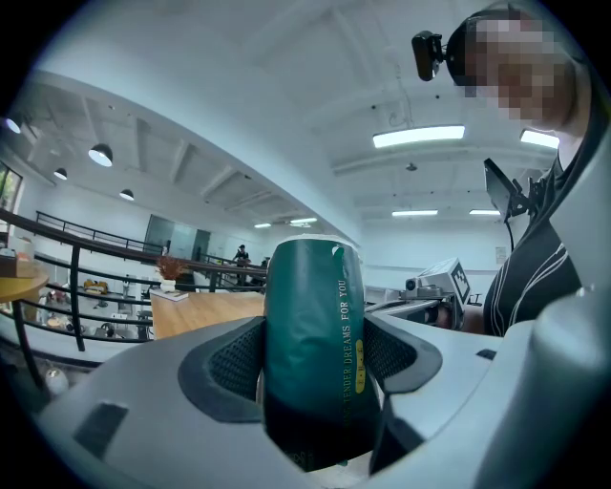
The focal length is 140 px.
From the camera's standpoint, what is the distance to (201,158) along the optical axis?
10.867 ft

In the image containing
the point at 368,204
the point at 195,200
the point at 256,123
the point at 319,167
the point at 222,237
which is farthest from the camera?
the point at 222,237

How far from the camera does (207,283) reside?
445.6 centimetres

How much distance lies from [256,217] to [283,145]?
5592mm

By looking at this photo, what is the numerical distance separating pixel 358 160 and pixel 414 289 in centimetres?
350.0

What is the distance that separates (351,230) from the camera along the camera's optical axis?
453.9 cm

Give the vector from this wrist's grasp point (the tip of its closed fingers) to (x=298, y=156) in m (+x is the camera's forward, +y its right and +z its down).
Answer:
(2.276, -0.236, -1.678)

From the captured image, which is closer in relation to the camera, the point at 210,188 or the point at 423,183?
the point at 423,183

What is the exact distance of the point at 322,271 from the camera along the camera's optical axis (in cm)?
8.5

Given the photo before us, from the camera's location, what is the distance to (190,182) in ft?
14.844

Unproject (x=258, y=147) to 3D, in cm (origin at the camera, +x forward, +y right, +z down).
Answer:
(169.1, -71.7, -133.4)

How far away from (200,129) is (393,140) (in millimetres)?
2338

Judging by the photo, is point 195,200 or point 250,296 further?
point 195,200

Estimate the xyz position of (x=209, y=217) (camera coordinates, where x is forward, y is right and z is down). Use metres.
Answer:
(6.170, -4.945, -1.372)

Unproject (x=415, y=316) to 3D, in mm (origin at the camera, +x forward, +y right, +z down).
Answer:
(142, 126, 86)

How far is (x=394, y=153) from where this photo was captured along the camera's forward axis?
248.1 centimetres

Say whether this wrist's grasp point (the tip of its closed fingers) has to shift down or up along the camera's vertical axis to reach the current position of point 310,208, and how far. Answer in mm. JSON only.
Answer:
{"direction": "up", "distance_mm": 748}

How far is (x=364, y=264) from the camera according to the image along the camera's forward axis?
5433mm

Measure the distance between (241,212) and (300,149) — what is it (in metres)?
5.527

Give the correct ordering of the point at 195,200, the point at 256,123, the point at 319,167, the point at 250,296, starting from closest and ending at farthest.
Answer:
the point at 250,296 < the point at 256,123 < the point at 319,167 < the point at 195,200

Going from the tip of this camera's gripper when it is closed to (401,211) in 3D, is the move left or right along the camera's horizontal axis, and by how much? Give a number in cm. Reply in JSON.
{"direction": "right", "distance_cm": 252.5}

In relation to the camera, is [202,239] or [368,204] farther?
[202,239]

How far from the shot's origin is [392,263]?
15.940ft

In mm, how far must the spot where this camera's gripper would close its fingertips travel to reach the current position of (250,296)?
1435

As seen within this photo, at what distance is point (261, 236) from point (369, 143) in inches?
272.76

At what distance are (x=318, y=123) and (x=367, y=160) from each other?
51.39 inches

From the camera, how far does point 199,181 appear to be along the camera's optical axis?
4.508m
